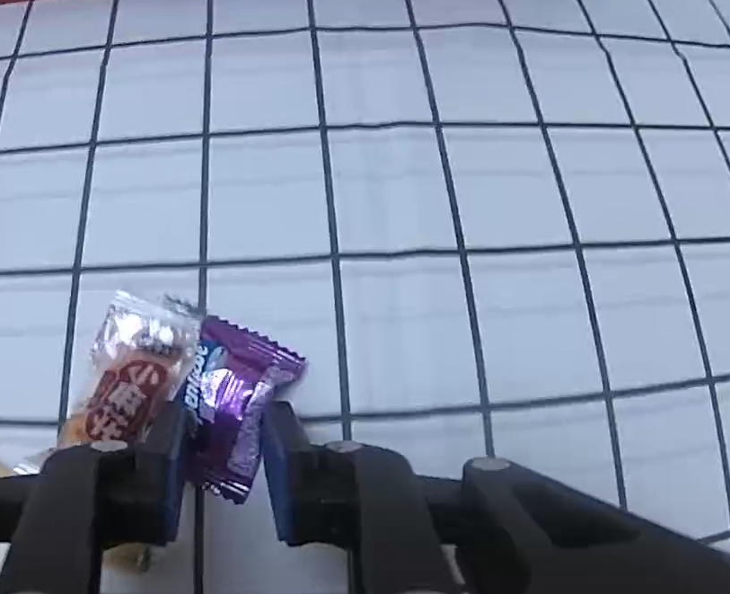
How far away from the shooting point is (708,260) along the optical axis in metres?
0.203

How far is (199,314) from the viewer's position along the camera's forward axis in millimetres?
171

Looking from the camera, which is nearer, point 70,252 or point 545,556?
point 545,556

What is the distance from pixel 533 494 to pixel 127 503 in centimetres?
5.7

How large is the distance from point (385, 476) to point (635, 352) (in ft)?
0.402

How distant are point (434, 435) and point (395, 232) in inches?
2.37

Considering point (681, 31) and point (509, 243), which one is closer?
point (509, 243)

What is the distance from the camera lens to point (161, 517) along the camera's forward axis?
9.1cm

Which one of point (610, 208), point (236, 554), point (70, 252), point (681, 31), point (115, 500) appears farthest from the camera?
point (681, 31)

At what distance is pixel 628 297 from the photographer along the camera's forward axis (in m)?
0.194

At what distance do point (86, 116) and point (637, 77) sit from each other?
203 millimetres

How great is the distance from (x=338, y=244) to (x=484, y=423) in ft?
0.213

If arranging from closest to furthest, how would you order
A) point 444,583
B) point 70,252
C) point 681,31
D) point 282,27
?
point 444,583
point 70,252
point 282,27
point 681,31

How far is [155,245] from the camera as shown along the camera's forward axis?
18.7cm

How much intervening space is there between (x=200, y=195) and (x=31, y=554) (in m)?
0.147

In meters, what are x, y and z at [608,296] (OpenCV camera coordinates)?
(0.074, 0.000, 0.194)

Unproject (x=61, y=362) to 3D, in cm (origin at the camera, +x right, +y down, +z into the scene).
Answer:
(-8.3, 1.9, 17.0)

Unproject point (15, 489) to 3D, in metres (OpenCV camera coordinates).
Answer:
(-0.048, 0.028, 0.082)

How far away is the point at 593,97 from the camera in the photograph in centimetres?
22.6

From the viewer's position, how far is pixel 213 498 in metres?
0.151

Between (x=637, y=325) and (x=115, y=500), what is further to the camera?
(x=637, y=325)

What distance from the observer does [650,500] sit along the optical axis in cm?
17.0

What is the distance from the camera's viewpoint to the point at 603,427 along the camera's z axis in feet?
0.581
